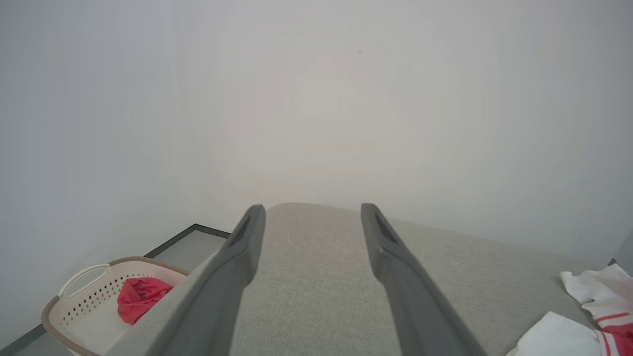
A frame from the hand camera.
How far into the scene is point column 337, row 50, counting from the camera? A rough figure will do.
62 cm

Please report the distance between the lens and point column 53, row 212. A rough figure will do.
55 cm

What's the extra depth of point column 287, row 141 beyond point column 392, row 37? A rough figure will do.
20 cm

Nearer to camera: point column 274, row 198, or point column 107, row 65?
Point column 107, row 65

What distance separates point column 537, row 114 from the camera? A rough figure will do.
54 cm

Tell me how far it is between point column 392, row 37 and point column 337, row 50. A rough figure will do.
14 cm

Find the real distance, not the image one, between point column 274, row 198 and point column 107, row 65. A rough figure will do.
61 cm

